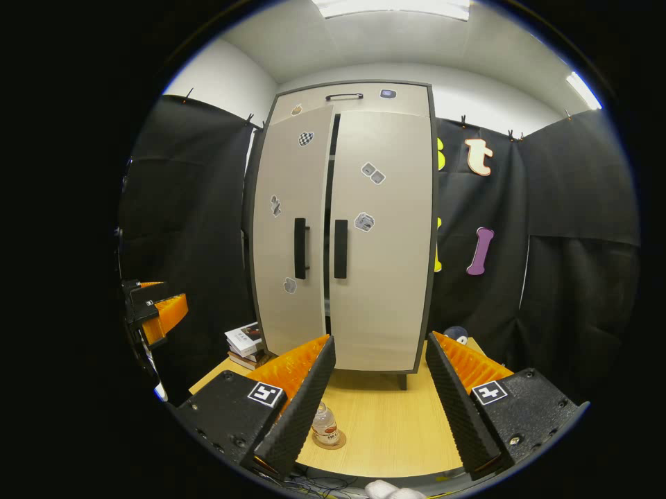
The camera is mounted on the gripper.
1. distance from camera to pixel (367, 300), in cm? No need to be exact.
50 cm.
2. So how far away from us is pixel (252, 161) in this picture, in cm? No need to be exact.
101 cm.
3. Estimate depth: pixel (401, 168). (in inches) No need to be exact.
18 in.
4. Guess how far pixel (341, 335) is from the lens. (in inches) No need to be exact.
21 in.
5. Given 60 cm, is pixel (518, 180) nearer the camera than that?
No.
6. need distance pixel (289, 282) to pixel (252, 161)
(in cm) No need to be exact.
89 cm.
